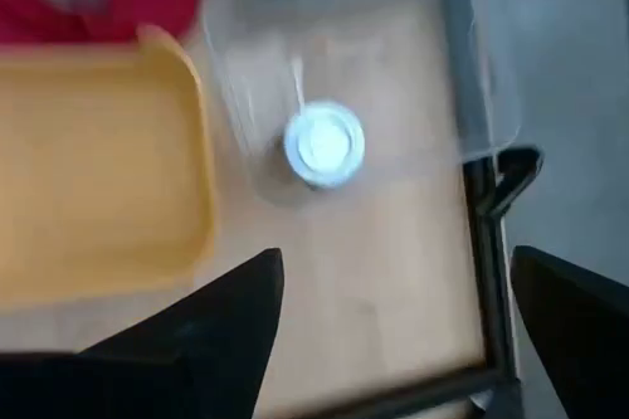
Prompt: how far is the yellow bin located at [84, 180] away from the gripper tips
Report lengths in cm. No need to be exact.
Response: 28 centimetres

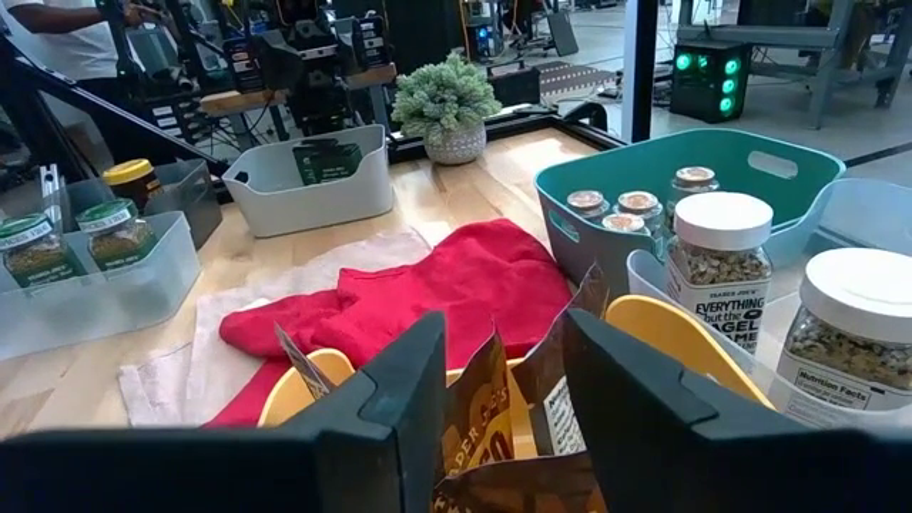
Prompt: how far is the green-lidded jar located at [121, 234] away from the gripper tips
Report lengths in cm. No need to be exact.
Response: 44 centimetres

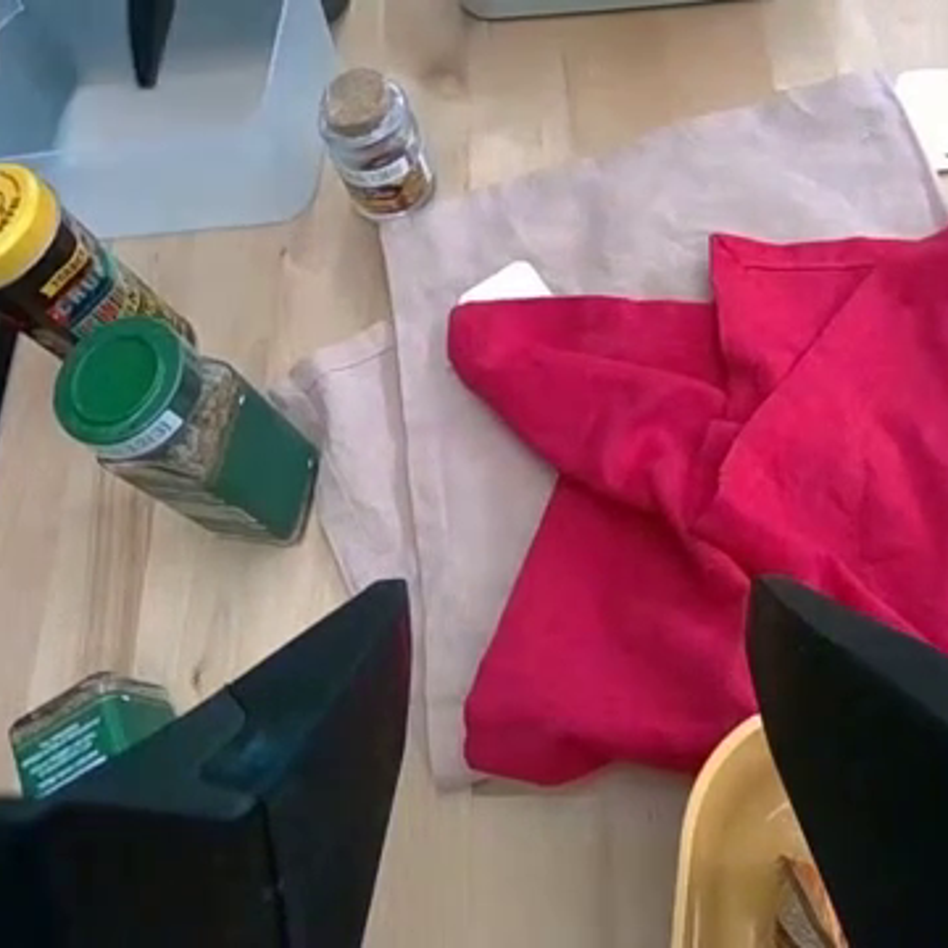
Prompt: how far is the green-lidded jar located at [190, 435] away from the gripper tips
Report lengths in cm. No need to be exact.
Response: 20 centimetres

